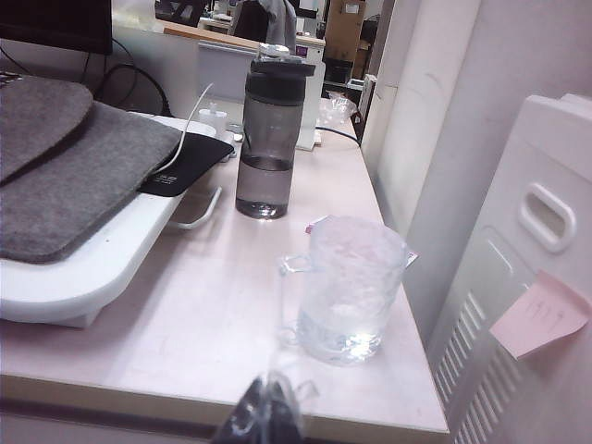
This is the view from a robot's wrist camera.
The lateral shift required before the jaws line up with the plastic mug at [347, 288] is 4.0 cm to the right.
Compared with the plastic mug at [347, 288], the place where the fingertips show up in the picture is lower.
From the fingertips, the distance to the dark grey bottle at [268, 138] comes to 40.9 cm.
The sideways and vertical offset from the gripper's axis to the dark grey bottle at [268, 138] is 3.5 cm to the left and 6.8 cm down.
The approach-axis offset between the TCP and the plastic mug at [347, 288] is 18.5 cm.
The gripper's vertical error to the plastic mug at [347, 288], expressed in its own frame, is 11.4 cm down.
